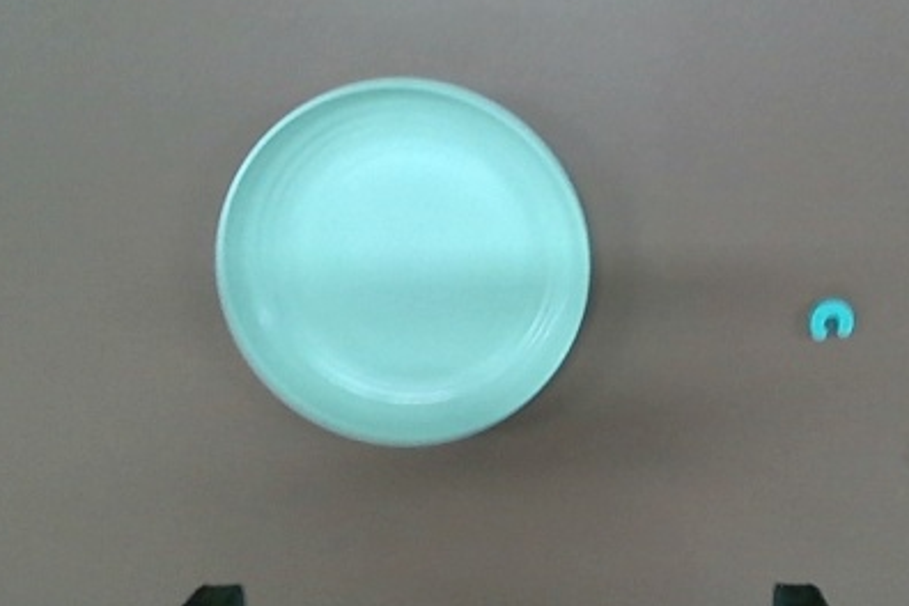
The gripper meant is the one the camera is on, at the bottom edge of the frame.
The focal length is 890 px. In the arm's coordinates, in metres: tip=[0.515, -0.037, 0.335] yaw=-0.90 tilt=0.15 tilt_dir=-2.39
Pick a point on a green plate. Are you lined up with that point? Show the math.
Green plate: at (405, 246)
Where the gripper would land: (541, 240)
Error right in the picture ~ -0.075 m
Error up in the picture ~ -0.003 m
Picture right, in the arm's axes = (cos(yaw), sin(yaw)) = (cos(-0.90), sin(-0.90)) = (0.622, -0.783)
Picture up, in the arm's axes = (-sin(yaw), cos(yaw)) = (0.783, 0.622)
Move = error right * picture right + error up * picture up = -0.075 * (0.622, -0.783) + (-0.003) * (0.783, 0.622) = (-0.049, 0.057) m
Target = tip + move = (0.515, -0.037) + (-0.049, 0.057) = (0.466, 0.020) m
Distance to move = sqrt((-0.049)**2 + 0.057**2) = 0.075 m
Lined up (within 0.02 m)? 0.075 >= 0.02, so no
